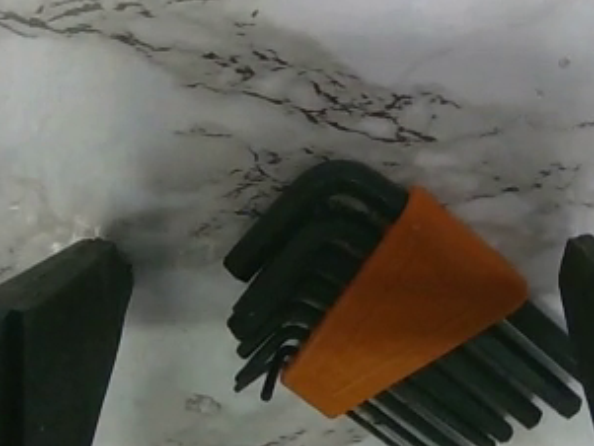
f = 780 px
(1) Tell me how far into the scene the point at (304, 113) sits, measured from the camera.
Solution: 15 cm
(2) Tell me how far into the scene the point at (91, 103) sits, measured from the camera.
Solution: 15 cm
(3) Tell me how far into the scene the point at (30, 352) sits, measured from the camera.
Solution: 11 cm
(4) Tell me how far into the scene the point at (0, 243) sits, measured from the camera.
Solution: 16 cm
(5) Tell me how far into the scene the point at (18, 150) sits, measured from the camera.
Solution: 15 cm
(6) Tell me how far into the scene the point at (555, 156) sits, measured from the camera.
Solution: 15 cm
